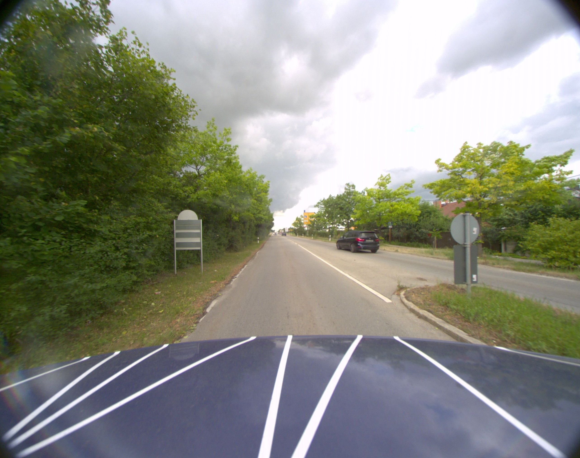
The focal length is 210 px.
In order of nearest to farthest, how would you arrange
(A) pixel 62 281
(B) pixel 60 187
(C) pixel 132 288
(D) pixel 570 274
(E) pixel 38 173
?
1. (A) pixel 62 281
2. (E) pixel 38 173
3. (B) pixel 60 187
4. (C) pixel 132 288
5. (D) pixel 570 274

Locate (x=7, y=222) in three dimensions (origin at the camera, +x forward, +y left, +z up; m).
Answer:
(2.88, 3.92, 0.08)

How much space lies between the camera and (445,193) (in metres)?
11.1

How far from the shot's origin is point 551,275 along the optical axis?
24.3 ft

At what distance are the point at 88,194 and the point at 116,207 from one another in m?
0.83

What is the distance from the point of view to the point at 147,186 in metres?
6.73

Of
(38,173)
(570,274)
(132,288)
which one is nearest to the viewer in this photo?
(38,173)

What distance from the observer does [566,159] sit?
29.4ft

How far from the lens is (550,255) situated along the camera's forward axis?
767 centimetres

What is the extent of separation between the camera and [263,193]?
18.4m

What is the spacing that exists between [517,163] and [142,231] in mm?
14322

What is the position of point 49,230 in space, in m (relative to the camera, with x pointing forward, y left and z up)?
(2.95, 3.43, -0.02)

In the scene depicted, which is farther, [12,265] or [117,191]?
[117,191]

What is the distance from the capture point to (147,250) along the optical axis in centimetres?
561

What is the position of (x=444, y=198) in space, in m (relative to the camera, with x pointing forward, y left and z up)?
(10.91, -8.15, 1.59)

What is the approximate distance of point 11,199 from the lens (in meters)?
3.07

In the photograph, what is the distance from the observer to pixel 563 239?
7.39 m

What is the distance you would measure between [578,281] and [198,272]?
1351cm

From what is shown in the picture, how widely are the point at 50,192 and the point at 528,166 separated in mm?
16035

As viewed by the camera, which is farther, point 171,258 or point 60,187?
point 171,258

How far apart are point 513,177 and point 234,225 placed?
62.8 feet

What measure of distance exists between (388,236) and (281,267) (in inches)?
916

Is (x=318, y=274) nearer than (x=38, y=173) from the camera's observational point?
No
